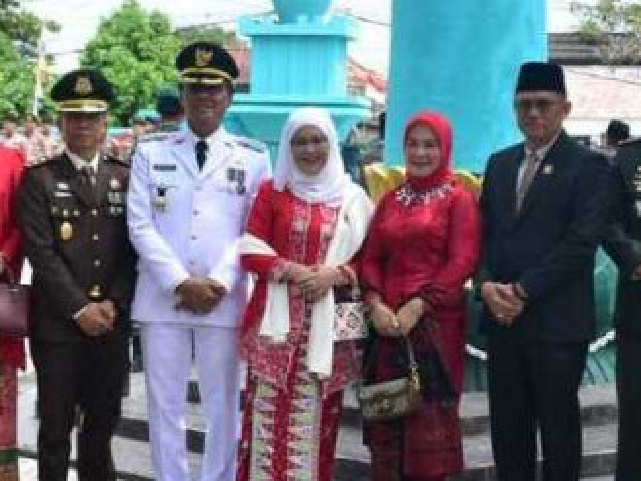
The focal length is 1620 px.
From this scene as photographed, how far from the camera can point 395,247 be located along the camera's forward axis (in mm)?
5807

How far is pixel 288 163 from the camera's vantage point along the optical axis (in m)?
5.92

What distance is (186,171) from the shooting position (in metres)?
6.06

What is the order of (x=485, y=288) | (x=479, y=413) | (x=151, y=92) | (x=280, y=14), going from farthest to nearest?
(x=151, y=92), (x=280, y=14), (x=479, y=413), (x=485, y=288)

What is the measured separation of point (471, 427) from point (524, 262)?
1.74 m

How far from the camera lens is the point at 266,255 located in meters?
5.83

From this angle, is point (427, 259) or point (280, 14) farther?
point (280, 14)

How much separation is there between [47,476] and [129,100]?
132 ft

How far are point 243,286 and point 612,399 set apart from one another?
2367 millimetres

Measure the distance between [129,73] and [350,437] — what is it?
40.0 metres

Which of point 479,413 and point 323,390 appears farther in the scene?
point 479,413

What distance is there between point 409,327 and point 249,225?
2.36ft

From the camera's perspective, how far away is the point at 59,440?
6102mm

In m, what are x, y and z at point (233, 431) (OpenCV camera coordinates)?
(-0.32, 0.71, 6.13)

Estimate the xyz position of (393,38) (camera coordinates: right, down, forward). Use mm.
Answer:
(384, -1063, 8515)

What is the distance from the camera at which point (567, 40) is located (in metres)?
50.9

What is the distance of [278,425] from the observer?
19.4 feet

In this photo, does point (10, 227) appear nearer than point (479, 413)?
Yes

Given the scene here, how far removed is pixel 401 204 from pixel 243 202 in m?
0.63

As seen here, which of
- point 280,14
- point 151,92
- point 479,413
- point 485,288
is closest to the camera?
point 485,288

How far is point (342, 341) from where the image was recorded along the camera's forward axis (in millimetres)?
5915

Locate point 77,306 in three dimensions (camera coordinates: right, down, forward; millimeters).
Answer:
(-874, 235, 5952)

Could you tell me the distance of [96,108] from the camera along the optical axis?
6.05 meters
